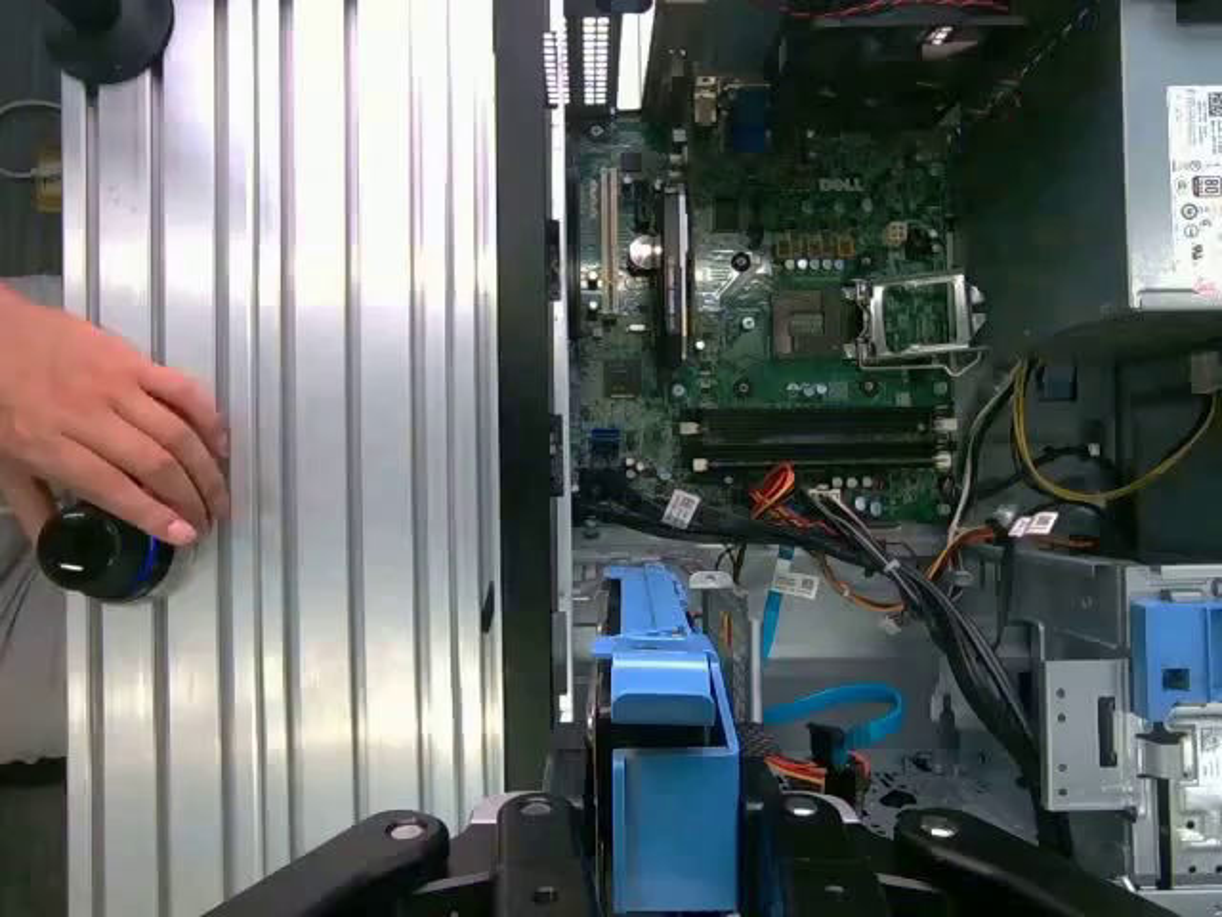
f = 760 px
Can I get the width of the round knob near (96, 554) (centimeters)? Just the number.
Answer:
4.4
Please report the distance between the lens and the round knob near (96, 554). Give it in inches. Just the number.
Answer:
15.9
